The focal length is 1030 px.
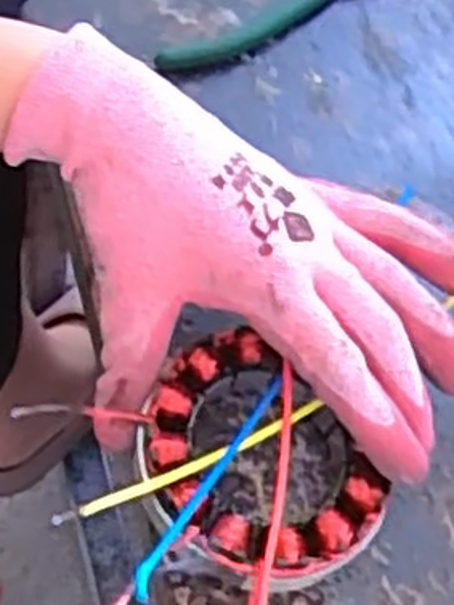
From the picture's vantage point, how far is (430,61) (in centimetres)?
49.3

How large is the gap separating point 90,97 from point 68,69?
13 mm

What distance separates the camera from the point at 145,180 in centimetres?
33.7

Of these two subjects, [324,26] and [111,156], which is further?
[324,26]

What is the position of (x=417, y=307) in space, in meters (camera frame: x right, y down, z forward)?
(0.066, 0.001, 0.372)

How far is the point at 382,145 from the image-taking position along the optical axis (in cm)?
46.6

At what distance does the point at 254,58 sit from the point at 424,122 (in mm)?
83

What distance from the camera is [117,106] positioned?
0.336 meters

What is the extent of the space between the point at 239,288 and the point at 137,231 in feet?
0.127

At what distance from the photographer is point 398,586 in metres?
0.377

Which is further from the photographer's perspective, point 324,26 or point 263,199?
point 324,26

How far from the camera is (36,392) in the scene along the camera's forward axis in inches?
29.23

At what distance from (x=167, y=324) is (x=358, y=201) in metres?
0.086

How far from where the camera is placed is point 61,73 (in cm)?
33.4

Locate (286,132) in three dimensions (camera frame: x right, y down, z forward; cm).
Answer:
(2.7, -7.7, 46.3)

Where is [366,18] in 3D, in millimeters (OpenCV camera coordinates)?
(69, -140, 503)

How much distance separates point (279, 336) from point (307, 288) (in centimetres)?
1.9

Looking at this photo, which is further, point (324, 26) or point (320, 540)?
point (324, 26)

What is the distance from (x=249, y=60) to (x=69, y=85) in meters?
0.162

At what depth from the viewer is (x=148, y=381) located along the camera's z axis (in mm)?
361

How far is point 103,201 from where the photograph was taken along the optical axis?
34.1 cm
